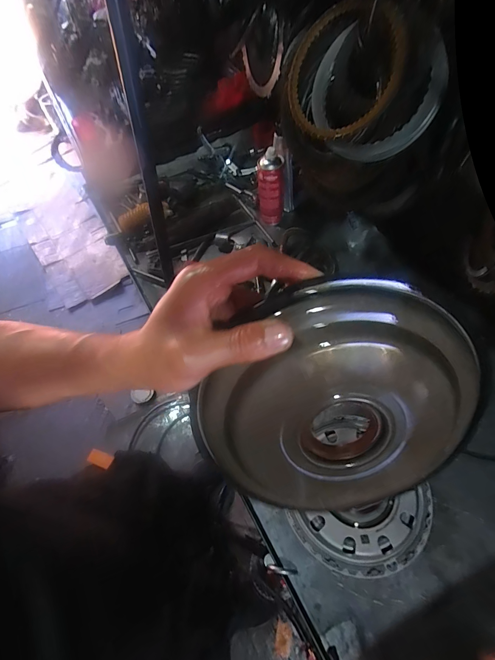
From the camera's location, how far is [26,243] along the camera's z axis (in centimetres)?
206.0

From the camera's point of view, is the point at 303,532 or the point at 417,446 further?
the point at 303,532

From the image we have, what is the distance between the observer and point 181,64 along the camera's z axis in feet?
4.188

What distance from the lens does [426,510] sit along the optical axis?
1.497 ft

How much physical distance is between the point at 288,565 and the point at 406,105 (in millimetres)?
673

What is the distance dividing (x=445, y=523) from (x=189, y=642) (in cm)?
40.9

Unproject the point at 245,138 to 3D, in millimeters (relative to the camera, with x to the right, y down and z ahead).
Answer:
(-8, -620, 1074)

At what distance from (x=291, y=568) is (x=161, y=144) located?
1.123m

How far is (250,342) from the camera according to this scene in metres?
0.214

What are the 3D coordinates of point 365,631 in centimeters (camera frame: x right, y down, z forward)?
(16.1, 41.2, 45.4)

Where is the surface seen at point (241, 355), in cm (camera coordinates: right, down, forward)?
(-0.4, 1.7, 21.5)

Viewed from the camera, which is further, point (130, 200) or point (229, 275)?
point (130, 200)

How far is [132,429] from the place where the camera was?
1382mm

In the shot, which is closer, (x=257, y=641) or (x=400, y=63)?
(x=400, y=63)

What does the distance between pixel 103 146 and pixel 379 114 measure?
3.284 ft

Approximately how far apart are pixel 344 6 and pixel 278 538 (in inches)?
30.52

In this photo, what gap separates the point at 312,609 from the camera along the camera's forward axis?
0.464m

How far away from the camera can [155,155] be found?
1.042 metres

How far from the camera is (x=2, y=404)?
300 millimetres

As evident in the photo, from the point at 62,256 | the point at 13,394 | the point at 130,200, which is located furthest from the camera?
the point at 62,256

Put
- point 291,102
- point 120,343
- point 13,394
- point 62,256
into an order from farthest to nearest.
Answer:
point 62,256 > point 291,102 > point 13,394 > point 120,343

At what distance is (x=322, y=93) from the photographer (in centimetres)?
49.1

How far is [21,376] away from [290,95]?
0.536 metres
